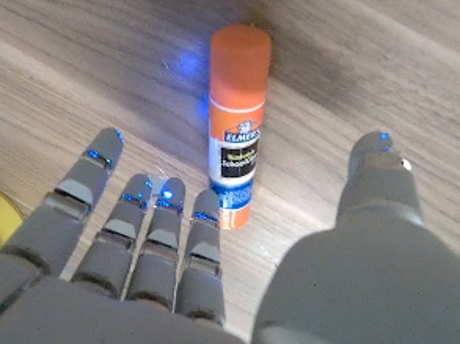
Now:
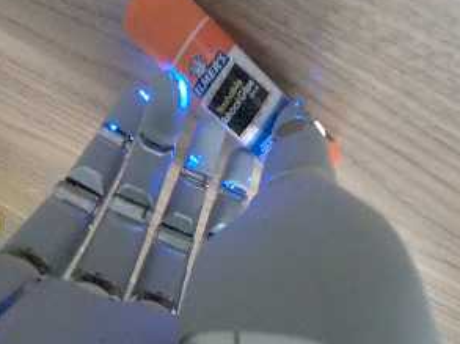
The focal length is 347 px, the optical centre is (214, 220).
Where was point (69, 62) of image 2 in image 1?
[93, 86]
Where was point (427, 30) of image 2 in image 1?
[396, 71]
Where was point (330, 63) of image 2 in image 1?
[316, 95]
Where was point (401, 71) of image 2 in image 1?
[376, 103]
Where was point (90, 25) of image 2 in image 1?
[111, 57]
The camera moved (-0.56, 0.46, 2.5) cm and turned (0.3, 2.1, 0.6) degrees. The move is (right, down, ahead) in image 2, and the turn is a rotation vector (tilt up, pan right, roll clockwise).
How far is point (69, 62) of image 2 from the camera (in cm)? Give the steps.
Same point in image 1: (93, 86)
Lens distortion: small, but non-square pixels can throw off triangulation
Depth ≈ 19.2 cm
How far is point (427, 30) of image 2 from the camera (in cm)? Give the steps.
Same point in image 1: (396, 71)
Lens distortion: small, but non-square pixels can throw off triangulation
Depth ≈ 12.4 cm
